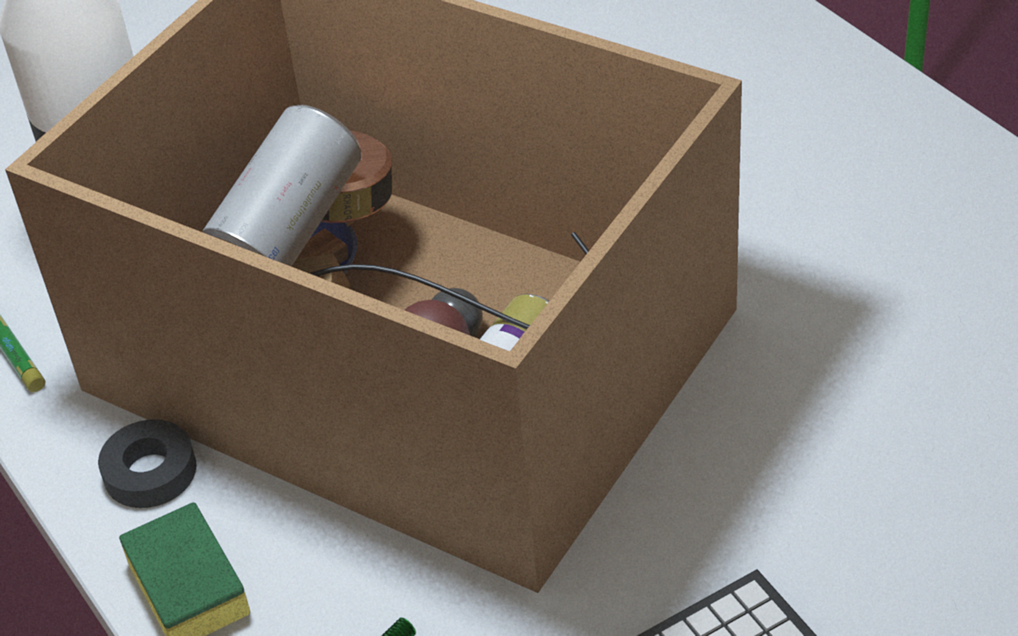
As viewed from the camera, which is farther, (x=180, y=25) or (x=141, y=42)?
(x=141, y=42)

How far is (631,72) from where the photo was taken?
50.76 inches

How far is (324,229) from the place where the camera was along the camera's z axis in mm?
1448

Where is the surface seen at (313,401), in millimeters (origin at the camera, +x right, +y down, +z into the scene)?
(-129, 55, 1227)

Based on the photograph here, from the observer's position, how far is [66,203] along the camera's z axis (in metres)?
1.229

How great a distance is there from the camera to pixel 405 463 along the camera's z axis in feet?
3.994

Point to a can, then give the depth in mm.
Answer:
(288, 185), 1307 mm

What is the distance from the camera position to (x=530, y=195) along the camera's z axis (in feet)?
4.704

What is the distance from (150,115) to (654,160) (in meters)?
0.367

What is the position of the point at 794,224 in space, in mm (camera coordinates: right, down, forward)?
(227, -74, 1471)

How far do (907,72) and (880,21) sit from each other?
4.624 ft

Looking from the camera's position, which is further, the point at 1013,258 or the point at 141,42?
the point at 141,42

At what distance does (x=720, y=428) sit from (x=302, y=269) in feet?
1.074

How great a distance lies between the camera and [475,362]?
109.8 cm

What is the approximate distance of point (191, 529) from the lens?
4.121 feet

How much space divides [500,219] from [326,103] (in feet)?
0.560

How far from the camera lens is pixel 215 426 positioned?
4.340 feet

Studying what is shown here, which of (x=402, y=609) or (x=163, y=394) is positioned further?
(x=163, y=394)
